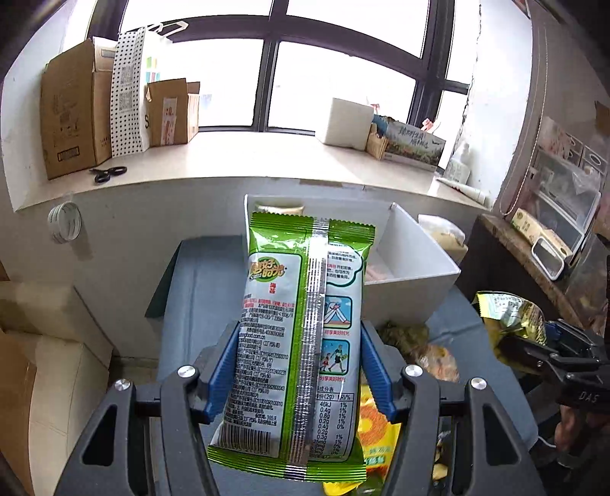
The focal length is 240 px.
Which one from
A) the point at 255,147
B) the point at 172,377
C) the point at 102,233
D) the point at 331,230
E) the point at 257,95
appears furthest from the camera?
the point at 257,95

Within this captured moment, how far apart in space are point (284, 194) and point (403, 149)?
0.574m

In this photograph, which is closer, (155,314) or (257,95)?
(155,314)

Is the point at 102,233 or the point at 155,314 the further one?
the point at 155,314

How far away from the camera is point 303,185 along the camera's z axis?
1.421 ft

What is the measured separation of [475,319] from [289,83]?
99.4 centimetres

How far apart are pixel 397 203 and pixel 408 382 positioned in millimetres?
509

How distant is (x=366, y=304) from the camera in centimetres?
26.0

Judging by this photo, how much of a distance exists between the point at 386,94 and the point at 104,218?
1.150 meters

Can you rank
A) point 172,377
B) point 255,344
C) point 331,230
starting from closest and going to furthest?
1. point 172,377
2. point 255,344
3. point 331,230

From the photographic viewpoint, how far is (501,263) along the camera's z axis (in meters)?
0.853

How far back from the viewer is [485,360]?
30.1 centimetres

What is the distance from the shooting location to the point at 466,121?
619 mm

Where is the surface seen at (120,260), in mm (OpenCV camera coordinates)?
(-418, -10, 427)

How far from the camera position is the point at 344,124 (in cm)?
69.7

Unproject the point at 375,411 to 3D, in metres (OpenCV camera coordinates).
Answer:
(0.078, 0.152, 0.200)

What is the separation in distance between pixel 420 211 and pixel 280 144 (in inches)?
17.62

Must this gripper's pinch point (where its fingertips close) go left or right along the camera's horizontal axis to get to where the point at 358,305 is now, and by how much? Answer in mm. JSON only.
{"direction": "right", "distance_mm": 29}

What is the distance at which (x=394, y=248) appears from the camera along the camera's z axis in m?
0.439

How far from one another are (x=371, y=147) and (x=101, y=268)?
0.908 meters

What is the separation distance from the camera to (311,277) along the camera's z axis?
119 mm

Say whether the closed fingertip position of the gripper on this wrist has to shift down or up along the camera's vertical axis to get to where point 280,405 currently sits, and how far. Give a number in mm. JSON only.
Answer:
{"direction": "down", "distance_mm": 27}

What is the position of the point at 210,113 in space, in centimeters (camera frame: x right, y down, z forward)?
(-35.8, -59.6, 73.8)

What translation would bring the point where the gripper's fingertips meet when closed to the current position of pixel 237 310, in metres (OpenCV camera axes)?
(-0.092, 0.033, 0.199)

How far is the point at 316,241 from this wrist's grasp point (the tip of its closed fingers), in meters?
0.048

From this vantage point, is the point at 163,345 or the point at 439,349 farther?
the point at 439,349

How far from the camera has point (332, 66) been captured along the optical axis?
70.4 cm
